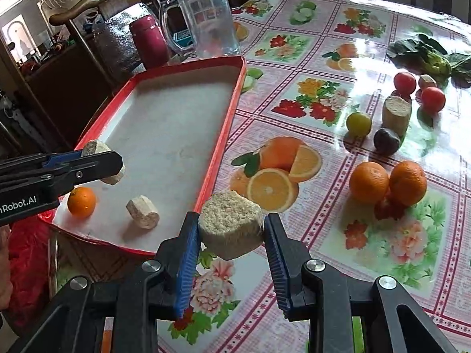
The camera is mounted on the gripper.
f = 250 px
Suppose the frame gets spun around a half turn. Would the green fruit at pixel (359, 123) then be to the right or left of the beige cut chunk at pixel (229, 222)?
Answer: left
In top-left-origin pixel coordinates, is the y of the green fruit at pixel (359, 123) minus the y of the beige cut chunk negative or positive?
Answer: negative
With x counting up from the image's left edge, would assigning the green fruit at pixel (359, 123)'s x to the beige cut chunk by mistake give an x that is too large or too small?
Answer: too large
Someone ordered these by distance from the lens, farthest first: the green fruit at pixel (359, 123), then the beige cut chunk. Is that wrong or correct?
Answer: correct
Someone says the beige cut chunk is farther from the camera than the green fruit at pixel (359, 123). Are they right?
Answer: no
